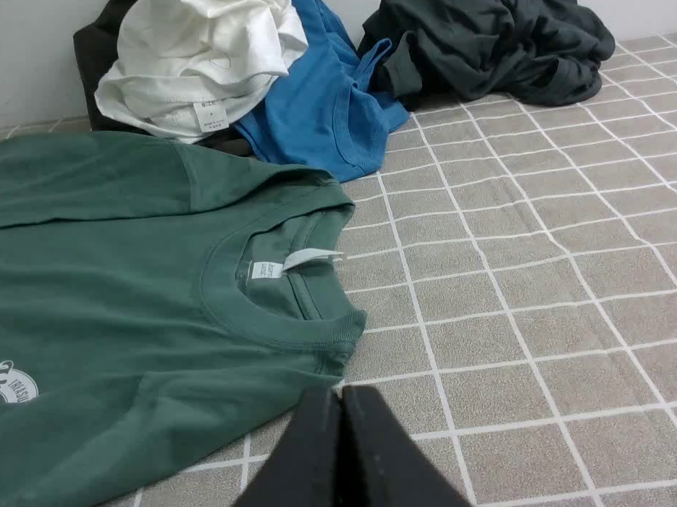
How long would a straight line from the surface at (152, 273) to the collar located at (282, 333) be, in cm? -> 12.4 cm
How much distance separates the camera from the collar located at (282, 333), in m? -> 0.379 m
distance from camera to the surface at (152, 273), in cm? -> 45.0 cm
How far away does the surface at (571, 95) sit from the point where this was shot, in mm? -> 639 mm
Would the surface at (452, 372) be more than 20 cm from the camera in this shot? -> yes
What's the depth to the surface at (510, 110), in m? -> 0.640 m
